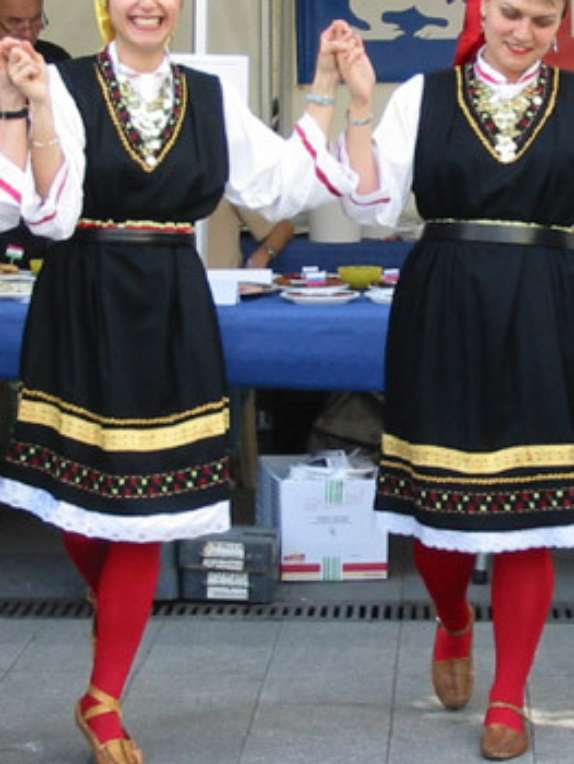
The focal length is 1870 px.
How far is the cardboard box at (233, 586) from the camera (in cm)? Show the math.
Endpoints: (178, 585), (276, 589)
Actual size ≈ 27.1 cm
Apparent size = sqrt((276 - 178)^2 + (589 - 585)^2) = 98 px
Depth = focal length * actual size / apparent size = 1870 * 27.1 / 98 = 517.1 cm
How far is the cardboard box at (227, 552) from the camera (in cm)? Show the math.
Endpoints: (177, 549), (278, 549)
Actual size ≈ 28.0 cm
Apparent size = 278 - 177 = 101 px
Depth = focal length * actual size / apparent size = 1870 * 28.0 / 101 = 518.4 cm
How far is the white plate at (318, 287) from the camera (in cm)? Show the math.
Endpoints: (277, 288), (354, 288)
Actual size ≈ 23.0 cm
Apparent size = 354 - 277 = 77 px
Depth = focal length * actual size / apparent size = 1870 * 23.0 / 77 = 558.6 cm
